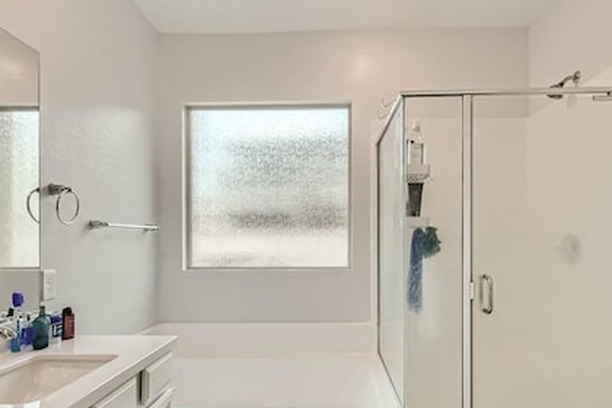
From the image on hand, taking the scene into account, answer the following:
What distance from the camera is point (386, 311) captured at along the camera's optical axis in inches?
102

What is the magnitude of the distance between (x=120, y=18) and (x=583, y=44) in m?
2.53

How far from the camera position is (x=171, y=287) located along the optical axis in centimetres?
293

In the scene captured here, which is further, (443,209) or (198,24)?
(198,24)

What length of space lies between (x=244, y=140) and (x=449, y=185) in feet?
5.18

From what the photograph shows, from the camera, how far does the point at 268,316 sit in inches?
113

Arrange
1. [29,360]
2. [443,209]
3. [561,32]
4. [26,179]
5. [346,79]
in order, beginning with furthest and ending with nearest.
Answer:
1. [346,79]
2. [561,32]
3. [443,209]
4. [26,179]
5. [29,360]

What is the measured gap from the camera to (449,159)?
2.10 meters

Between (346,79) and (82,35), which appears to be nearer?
(82,35)

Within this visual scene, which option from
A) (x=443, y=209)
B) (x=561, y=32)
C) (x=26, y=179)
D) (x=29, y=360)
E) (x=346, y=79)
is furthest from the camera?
(x=346, y=79)

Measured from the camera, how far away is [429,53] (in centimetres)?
292

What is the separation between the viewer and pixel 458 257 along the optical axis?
202 centimetres

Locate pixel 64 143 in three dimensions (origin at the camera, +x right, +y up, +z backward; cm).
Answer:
(-106, 26, -194)

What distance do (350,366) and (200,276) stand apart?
1192 mm

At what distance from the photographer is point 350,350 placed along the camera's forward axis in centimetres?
278

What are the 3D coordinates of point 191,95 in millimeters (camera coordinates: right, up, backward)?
(-779, 733, -3020)

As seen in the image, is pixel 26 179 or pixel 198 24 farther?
pixel 198 24

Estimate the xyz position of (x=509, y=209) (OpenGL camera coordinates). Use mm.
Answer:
(1009, -30, -2063)

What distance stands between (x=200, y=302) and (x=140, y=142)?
112cm

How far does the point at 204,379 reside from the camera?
2717 millimetres

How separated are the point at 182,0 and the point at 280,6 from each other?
58 centimetres

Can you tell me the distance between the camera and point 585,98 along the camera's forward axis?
6.59 feet

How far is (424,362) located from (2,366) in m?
1.67
